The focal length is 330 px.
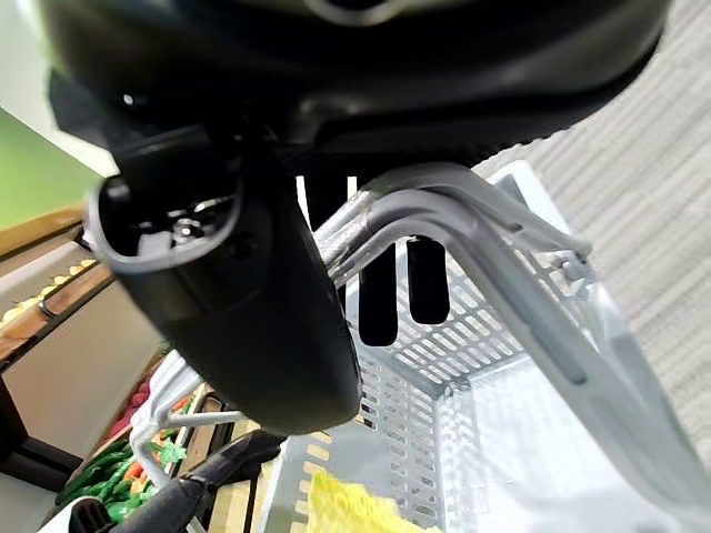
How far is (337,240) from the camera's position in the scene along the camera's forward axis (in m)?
0.094

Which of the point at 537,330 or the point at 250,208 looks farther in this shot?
the point at 537,330

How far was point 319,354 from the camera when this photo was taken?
0.236ft

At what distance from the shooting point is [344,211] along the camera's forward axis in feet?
0.301

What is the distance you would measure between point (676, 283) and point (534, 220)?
2.790 feet

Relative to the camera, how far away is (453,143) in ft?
0.217

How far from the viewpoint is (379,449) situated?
0.335 metres

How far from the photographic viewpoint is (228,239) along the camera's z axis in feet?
0.188

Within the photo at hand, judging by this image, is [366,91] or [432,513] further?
[432,513]

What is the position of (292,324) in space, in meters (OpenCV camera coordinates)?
(-0.012, 0.009, 0.065)

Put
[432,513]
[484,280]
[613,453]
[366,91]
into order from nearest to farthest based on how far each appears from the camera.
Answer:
[366,91]
[484,280]
[613,453]
[432,513]

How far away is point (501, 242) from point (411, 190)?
32 millimetres

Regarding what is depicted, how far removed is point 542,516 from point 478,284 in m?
0.311

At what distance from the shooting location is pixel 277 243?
0.203 ft

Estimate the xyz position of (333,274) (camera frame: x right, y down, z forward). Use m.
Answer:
(-0.006, -0.001, 0.096)

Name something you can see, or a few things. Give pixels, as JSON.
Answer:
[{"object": "handles", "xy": [444, 212]}]

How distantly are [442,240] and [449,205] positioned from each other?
10 mm

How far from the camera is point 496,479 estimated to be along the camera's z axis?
339 mm
